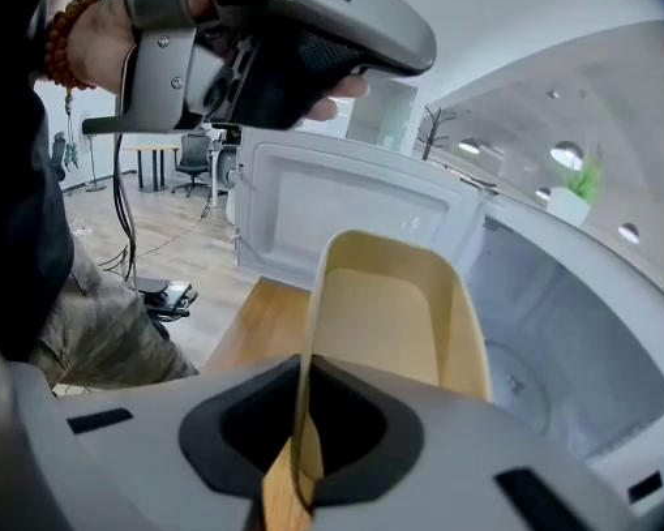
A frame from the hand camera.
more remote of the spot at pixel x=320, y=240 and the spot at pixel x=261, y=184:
The spot at pixel x=320, y=240
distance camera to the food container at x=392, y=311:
16.6 cm
